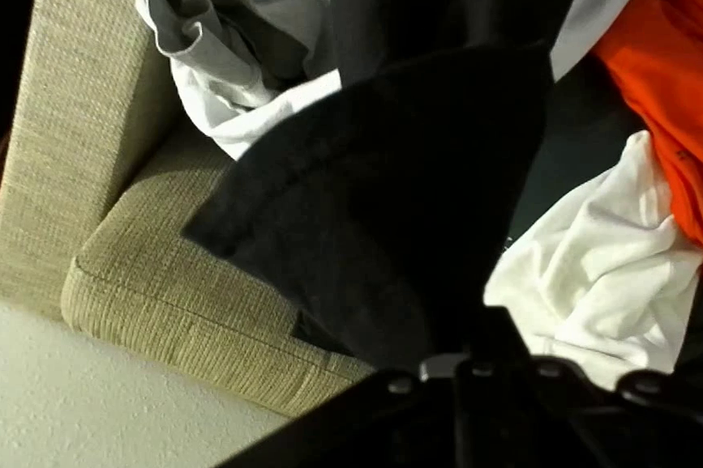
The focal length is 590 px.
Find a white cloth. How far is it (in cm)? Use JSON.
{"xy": [593, 279], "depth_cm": 51.2}
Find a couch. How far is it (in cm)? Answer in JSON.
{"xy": [114, 170], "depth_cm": 65.9}
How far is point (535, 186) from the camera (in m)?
0.526
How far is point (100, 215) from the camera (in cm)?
68.7
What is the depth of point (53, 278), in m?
0.746
